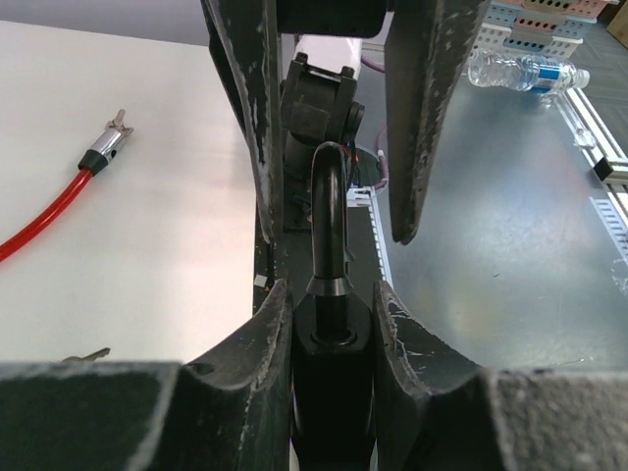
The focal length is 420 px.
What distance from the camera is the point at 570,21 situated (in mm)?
668

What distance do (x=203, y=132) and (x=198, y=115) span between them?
3.5 cm

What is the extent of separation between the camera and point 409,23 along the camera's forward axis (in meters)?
0.116

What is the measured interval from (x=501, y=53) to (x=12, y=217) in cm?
74.7

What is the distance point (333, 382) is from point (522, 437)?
0.082 m

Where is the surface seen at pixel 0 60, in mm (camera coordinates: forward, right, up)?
(581, -409, 230)

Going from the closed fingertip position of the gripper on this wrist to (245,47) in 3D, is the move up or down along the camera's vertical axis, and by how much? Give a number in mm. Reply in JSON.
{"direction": "up", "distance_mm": 62}

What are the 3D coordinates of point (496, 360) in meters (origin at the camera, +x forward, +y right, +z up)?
(0.424, 0.190, -0.130)

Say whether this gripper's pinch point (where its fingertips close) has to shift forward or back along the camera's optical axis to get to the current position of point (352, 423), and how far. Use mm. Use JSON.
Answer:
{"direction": "back", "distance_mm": 35}

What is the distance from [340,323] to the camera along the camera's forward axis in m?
0.111

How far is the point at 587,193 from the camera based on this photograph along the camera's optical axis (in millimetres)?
600

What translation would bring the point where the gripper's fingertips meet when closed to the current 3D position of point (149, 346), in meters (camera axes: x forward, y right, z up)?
(0.242, -0.156, -0.083)

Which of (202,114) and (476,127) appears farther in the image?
(476,127)

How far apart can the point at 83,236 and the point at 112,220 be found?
3.2 centimetres

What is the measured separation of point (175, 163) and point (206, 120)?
0.088m

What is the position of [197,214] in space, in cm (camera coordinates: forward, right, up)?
(48.3, -12.9, 2.4)

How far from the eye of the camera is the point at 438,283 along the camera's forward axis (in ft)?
1.549

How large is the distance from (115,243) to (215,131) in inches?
7.75

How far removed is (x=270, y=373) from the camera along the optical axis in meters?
0.074

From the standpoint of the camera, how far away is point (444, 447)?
0.054m

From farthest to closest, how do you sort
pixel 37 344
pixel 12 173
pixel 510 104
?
1. pixel 510 104
2. pixel 12 173
3. pixel 37 344

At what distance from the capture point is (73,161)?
50.0 cm

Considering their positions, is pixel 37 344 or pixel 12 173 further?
pixel 12 173

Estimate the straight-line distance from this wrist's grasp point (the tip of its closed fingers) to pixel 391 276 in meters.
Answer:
0.329

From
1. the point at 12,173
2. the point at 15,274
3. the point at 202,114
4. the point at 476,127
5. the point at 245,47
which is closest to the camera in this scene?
the point at 245,47

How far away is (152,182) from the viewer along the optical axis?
0.500 m

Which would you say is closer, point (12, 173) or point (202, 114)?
point (12, 173)
